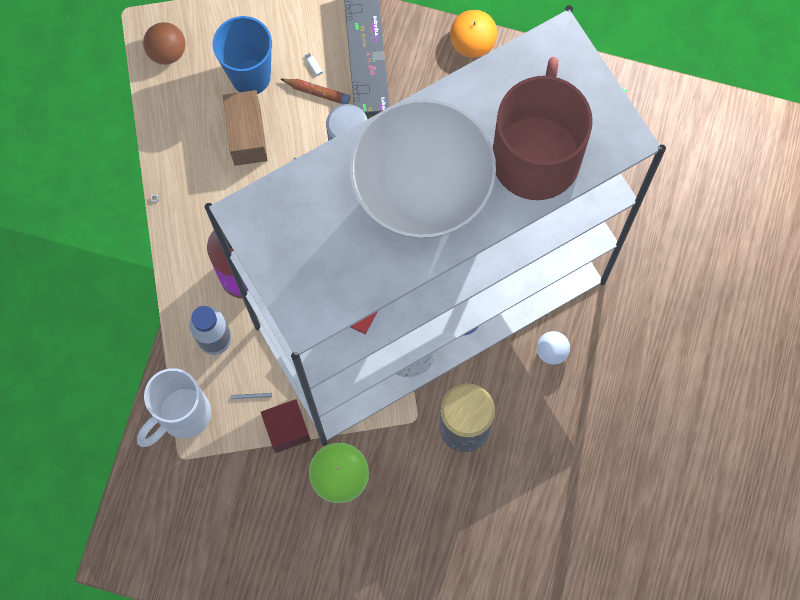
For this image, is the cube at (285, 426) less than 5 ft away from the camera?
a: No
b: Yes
a
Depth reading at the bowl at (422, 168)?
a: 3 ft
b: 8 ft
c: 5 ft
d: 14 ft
c
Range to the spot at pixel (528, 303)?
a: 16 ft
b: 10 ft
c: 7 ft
c
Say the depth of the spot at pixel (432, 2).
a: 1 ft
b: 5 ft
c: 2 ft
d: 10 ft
d
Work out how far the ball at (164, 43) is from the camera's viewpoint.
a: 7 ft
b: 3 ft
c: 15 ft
a
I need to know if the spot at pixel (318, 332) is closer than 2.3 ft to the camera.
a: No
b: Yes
a
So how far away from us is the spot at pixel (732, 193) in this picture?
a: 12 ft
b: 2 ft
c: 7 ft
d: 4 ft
c
